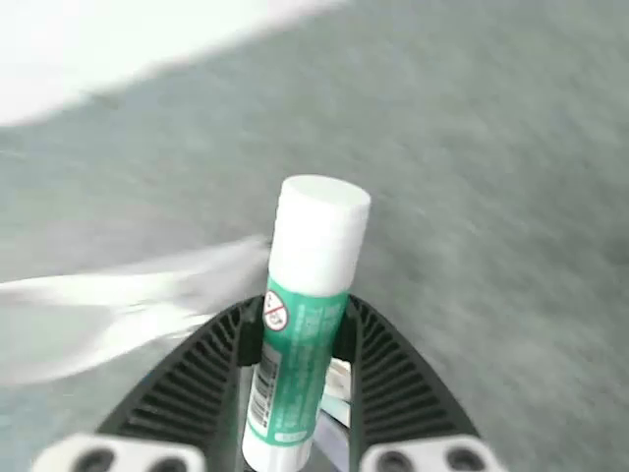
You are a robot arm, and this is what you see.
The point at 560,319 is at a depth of 26.5 cm.
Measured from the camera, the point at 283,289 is 11.7 cm away.
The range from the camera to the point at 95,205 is 51.8 cm.
